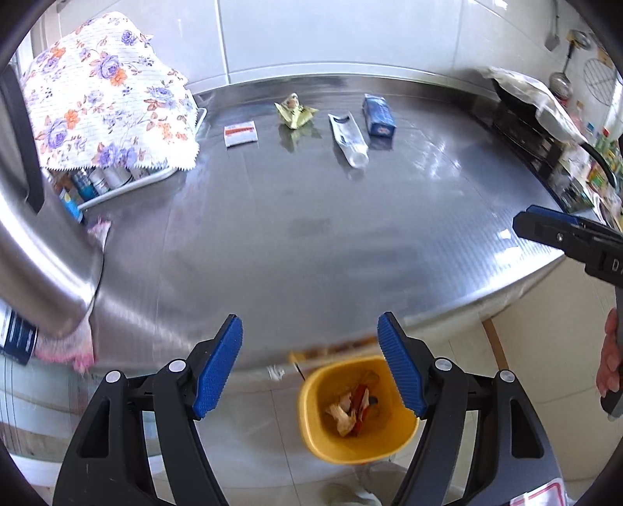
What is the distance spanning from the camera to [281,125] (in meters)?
0.36

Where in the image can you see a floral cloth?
(105, 101)

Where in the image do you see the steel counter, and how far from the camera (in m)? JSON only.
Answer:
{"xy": [311, 233], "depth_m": 0.227}

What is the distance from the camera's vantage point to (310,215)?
0.24m

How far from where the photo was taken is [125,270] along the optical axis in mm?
205

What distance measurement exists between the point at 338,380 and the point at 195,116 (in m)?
0.67

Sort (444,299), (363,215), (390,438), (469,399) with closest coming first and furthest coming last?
1. (469,399)
2. (444,299)
3. (363,215)
4. (390,438)

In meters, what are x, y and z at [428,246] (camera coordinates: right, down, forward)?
(0.117, -0.009, 0.215)

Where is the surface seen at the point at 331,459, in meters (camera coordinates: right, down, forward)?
(0.040, 0.369, 0.316)

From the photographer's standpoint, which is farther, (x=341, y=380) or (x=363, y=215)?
(x=341, y=380)

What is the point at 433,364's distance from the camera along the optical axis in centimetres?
7.1

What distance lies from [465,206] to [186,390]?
1.043 ft

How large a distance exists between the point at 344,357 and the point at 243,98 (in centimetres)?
53.9

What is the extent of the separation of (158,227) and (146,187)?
0.343 ft

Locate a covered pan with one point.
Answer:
[534, 112]

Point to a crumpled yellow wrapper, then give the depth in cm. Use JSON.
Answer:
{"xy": [293, 111], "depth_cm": 31.5}

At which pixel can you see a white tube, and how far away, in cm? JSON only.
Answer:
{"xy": [348, 138], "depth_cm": 31.5}

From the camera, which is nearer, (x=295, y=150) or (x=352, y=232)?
(x=352, y=232)

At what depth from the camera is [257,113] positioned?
1.326ft

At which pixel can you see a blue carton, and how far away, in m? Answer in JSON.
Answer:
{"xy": [378, 115], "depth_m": 0.330}

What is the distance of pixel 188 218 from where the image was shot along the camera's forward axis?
243mm

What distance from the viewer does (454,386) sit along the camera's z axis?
59 millimetres

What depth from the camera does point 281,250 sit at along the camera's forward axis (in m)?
0.21
